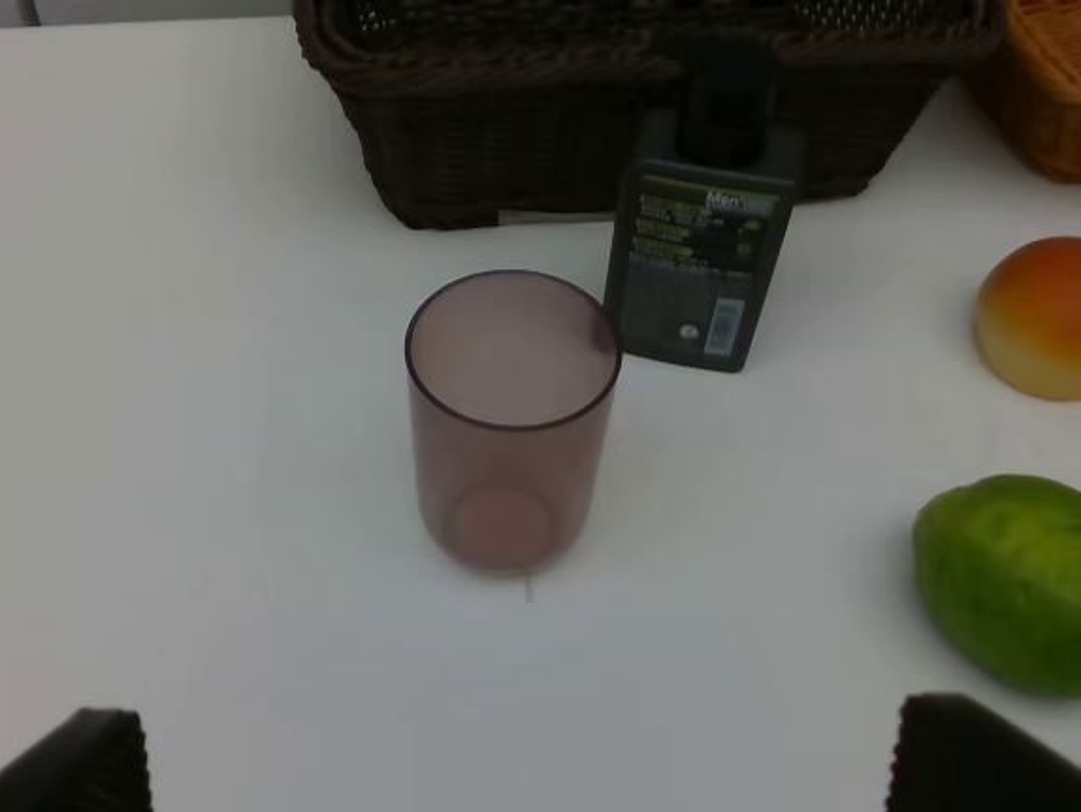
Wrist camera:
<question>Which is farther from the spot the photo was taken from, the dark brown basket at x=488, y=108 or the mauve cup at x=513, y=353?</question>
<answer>The dark brown basket</answer>
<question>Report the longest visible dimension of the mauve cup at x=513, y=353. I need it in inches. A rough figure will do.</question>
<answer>Approx. 4 inches</answer>
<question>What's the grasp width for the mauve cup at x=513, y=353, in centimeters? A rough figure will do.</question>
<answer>Approx. 6 centimeters</answer>
